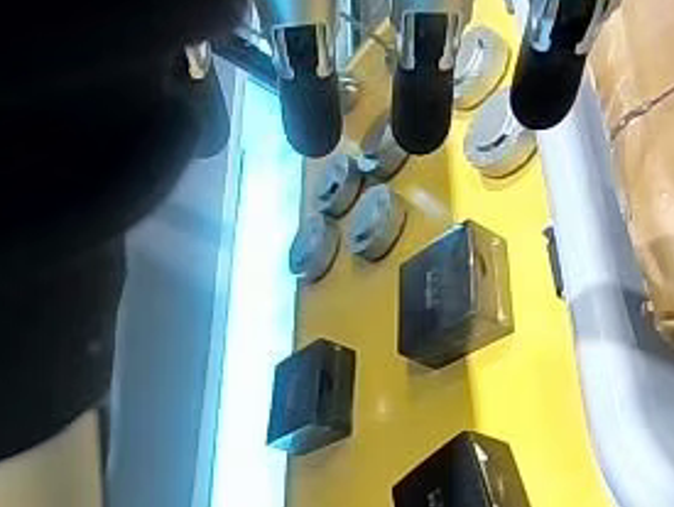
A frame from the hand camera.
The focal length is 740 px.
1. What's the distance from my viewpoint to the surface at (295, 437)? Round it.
From where the picture was taken, the surface at (295, 437) is about 0.78 m away.
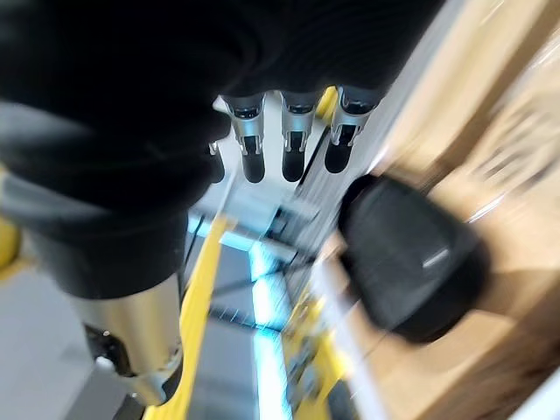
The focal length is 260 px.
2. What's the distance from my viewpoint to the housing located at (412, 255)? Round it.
From where the picture was taken, the housing located at (412, 255) is about 0.22 m away.
